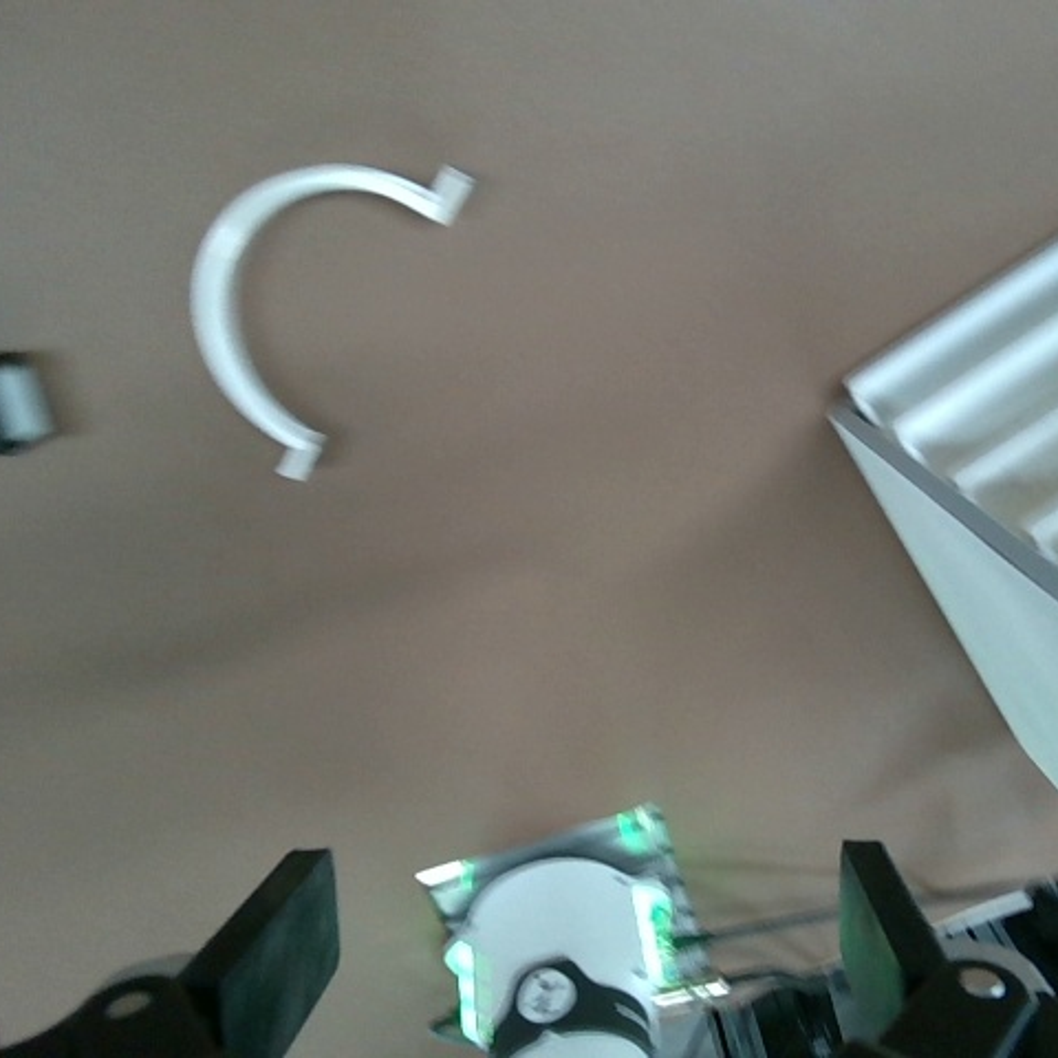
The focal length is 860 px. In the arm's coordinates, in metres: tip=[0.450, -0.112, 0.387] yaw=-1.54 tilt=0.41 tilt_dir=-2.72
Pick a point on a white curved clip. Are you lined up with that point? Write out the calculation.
White curved clip: at (265, 199)
Where the gripper would land: (516, 353)
Error right in the picture ≈ -0.123 m
Error up in the picture ≈ 0.093 m
Picture right, in the arm's axes = (cos(yaw), sin(yaw)) = (cos(-1.54), sin(-1.54)) = (0.031, -1.000)
Picture up, in the arm's axes = (-sin(yaw), cos(yaw)) = (1.000, 0.031)
Move = error right × picture right + error up × picture up = -0.123 × (0.031, -1.000) + 0.093 × (1.000, 0.031) = (0.089, 0.126) m
Goal = tip + move = (0.450, -0.112) + (0.089, 0.126) = (0.539, 0.014) m
Length of the move = √(0.089² + 0.126²) = 0.154 m
Lined up (within 0.02 m)? 0.154 ≥ 0.02, so no
